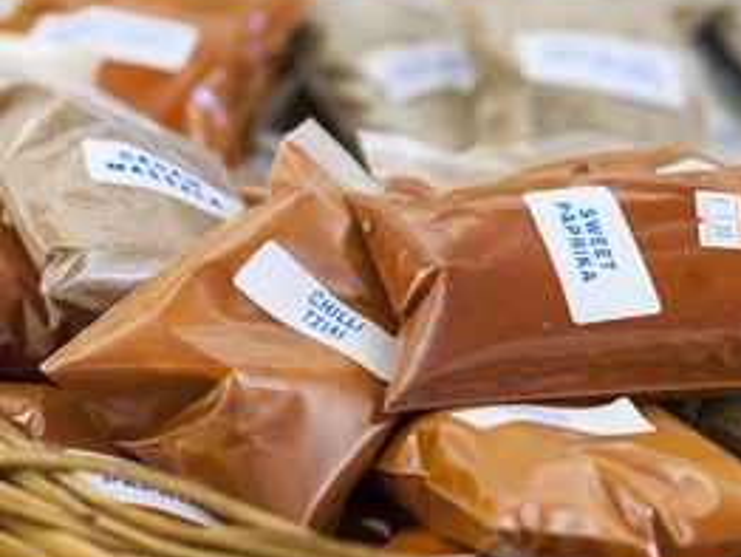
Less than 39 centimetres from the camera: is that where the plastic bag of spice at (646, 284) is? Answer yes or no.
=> no
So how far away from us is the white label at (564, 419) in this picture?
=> Along the camera's viewing axis, the white label at (564, 419) is 84.8 centimetres out.
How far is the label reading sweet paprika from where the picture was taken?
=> In this image, the depth of the label reading sweet paprika is roughly 87.0 centimetres.
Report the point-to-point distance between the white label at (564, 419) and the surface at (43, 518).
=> The real-world distance between the white label at (564, 419) and the surface at (43, 518) is approximately 14.1 centimetres.
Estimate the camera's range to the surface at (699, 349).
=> The photo places the surface at (699, 349) at a depth of 86.5 centimetres.
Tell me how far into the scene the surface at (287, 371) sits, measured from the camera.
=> The camera sees the surface at (287, 371) at a depth of 84.2 centimetres.
